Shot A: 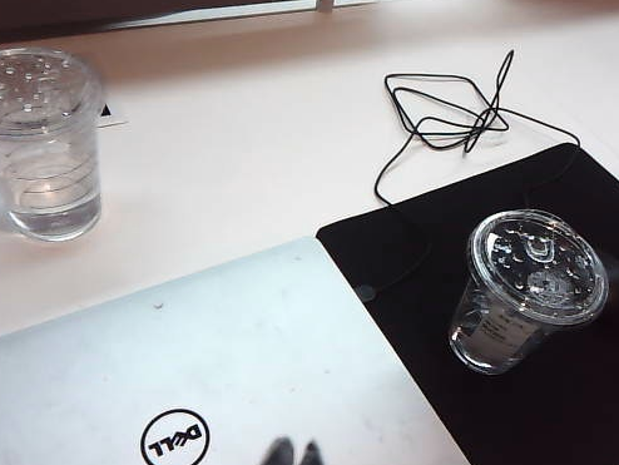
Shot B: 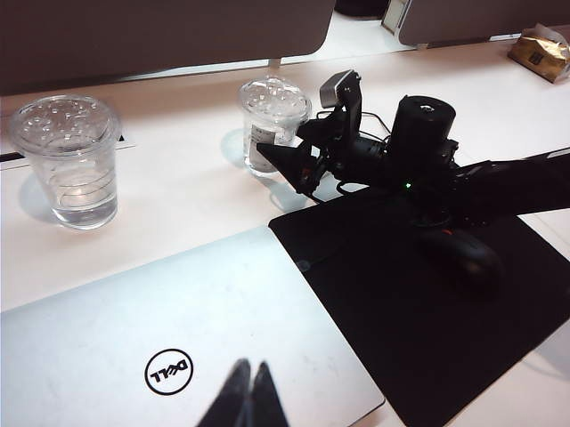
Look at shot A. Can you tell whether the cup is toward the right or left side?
Right
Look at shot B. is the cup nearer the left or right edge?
Left
